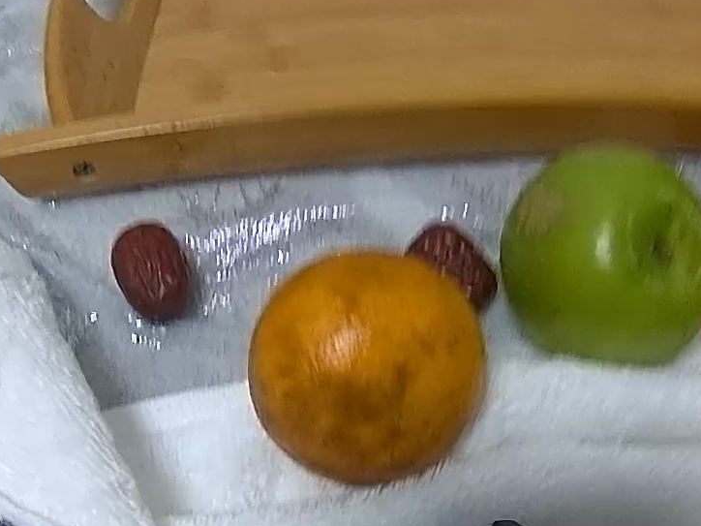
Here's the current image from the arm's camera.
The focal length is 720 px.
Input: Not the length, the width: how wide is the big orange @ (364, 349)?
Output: ~5.0 cm
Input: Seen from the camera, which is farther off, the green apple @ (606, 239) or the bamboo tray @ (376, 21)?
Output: the bamboo tray
